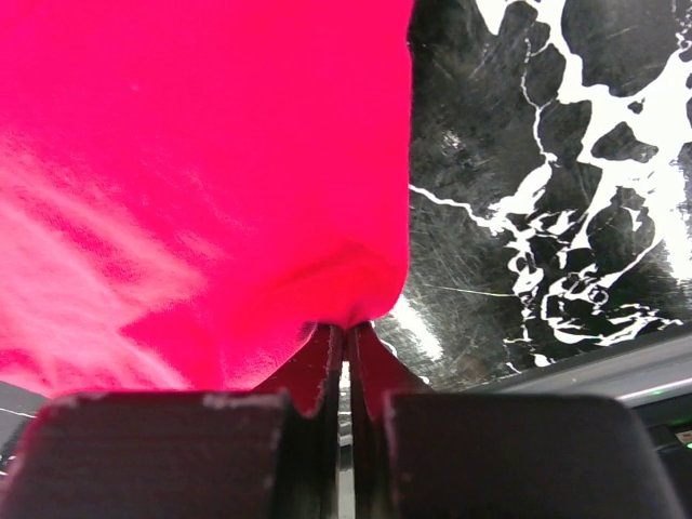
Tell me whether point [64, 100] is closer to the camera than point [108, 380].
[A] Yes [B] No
A
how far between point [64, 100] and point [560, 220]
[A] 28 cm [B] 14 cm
B
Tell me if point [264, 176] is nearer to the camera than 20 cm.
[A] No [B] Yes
B
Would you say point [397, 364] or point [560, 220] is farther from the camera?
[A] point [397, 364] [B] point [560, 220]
B
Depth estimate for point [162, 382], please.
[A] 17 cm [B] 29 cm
A
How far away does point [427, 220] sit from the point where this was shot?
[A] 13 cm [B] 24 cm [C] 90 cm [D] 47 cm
A
